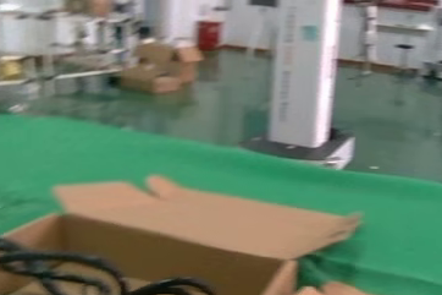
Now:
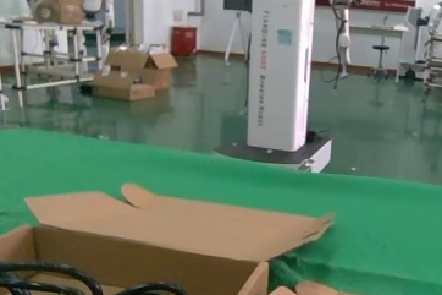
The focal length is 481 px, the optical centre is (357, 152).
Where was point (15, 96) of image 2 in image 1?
[44, 85]
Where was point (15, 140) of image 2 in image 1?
[44, 128]
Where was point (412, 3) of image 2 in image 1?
[437, 2]
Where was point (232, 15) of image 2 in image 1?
[258, 10]
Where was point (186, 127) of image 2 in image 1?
[209, 121]
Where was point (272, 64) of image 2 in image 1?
[297, 60]
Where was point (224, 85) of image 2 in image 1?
[247, 80]
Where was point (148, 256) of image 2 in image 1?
[173, 249]
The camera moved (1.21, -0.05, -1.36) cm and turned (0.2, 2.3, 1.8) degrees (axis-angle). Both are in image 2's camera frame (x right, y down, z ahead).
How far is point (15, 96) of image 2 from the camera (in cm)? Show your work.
Match in image 1: (44, 85)
Lens distortion: too large to triangulate
Depth by eye ≈ 422.9 cm
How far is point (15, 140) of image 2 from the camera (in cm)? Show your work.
Match in image 1: (44, 128)
Lens distortion: too large to triangulate
Depth by eye ≈ 86.8 cm
